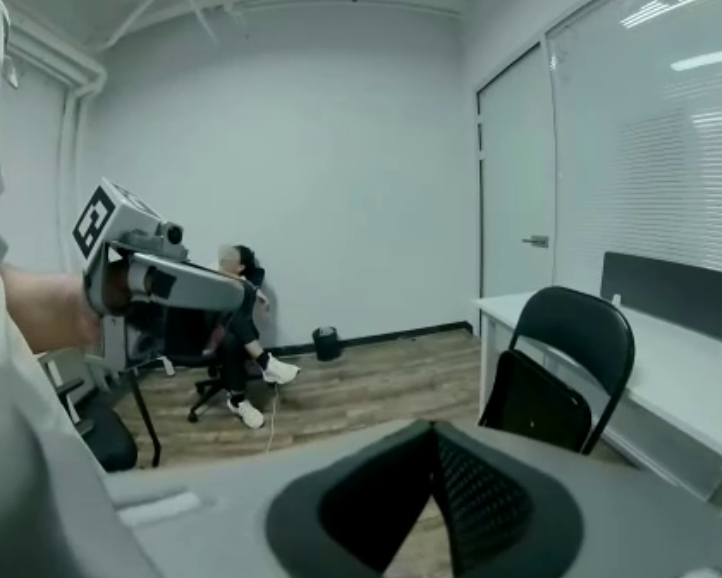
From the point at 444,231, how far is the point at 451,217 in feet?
0.49

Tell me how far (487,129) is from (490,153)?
0.24m

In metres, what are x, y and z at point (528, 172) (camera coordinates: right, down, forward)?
(1.076, -0.801, 1.400)

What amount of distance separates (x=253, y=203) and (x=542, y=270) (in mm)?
2347

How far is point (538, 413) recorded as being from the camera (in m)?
0.61

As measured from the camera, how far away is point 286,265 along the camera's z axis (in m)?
2.36

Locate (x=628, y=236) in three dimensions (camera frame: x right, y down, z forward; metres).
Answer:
(1.141, -0.246, 0.736)

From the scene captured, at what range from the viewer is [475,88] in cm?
183.0

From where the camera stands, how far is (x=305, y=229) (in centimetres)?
229.6

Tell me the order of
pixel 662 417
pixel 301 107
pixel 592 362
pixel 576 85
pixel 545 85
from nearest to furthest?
pixel 662 417 < pixel 592 362 < pixel 576 85 < pixel 545 85 < pixel 301 107

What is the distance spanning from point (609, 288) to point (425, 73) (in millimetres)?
2468

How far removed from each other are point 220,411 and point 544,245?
2.48 metres

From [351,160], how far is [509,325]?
1933mm

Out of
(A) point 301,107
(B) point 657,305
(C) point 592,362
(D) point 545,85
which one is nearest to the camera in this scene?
(C) point 592,362

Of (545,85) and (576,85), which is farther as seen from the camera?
(545,85)

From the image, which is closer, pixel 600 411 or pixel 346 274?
pixel 600 411

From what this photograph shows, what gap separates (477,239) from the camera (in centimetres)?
219.6

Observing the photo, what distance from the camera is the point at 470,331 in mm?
2502

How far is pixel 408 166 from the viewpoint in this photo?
7.188ft

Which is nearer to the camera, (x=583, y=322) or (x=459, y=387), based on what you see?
(x=583, y=322)

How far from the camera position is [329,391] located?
189.1 centimetres

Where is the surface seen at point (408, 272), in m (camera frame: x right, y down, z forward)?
(0.433, -0.154, 2.385)

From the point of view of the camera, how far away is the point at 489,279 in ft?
6.96
